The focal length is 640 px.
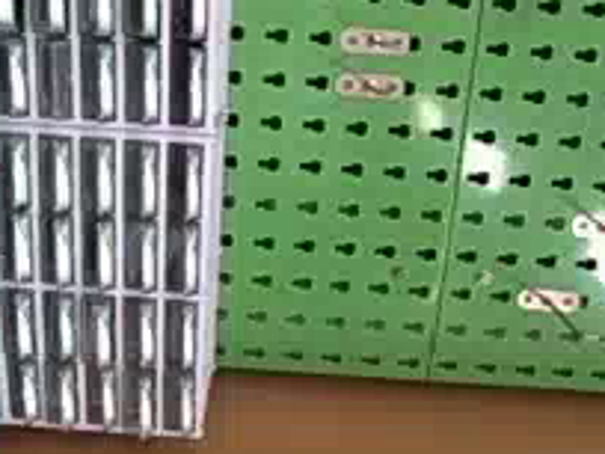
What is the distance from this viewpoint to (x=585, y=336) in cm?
92.5

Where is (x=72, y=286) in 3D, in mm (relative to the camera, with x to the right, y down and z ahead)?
(-256, 66, 700)

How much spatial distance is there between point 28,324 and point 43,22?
0.34 m

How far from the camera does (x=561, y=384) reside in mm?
946

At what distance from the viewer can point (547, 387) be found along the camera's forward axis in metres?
0.95

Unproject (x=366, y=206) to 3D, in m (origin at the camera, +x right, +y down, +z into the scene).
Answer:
(0.083, -0.029, 0.859)

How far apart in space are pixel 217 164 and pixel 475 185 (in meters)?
0.34

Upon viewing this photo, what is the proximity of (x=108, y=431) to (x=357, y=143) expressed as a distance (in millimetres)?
484

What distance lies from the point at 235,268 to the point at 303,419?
221mm

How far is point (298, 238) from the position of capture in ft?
2.86

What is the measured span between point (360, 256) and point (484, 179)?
19.4 cm

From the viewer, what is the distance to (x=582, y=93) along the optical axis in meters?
0.82

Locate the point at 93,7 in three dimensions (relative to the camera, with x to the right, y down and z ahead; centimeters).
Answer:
(-20.7, -21.7, 60.9)

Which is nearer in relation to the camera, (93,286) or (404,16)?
(93,286)

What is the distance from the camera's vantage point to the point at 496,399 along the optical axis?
95.0 centimetres

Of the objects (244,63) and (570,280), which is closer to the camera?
(244,63)

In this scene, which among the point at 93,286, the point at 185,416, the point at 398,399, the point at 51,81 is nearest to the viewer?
the point at 51,81

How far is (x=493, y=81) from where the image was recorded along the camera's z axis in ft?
2.66

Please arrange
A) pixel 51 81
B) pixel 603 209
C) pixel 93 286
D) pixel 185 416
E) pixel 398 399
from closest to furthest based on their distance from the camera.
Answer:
pixel 51 81
pixel 93 286
pixel 185 416
pixel 603 209
pixel 398 399

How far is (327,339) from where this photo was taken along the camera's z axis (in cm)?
92.1

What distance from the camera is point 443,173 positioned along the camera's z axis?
859 millimetres

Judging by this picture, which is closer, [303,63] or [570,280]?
[303,63]

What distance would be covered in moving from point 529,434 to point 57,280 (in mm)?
635
